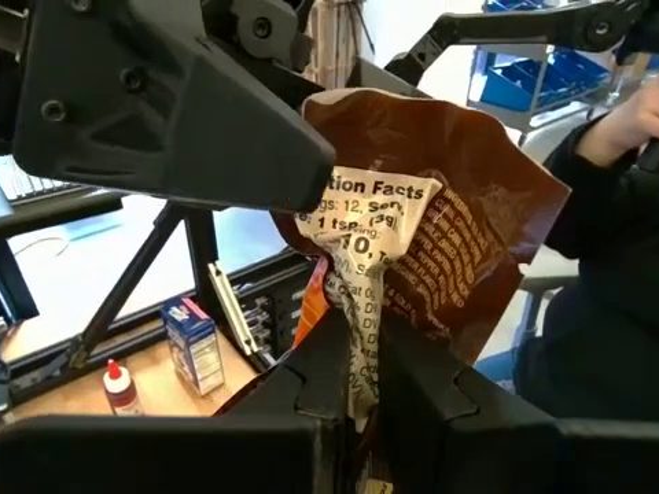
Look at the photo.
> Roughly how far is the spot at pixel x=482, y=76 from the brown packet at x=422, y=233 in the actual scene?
4447 millimeters
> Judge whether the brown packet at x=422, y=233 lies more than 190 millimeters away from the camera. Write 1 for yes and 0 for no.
0
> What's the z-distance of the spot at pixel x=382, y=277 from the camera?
93 millimeters
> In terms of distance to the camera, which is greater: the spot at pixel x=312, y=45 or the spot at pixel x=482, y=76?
The spot at pixel x=482, y=76
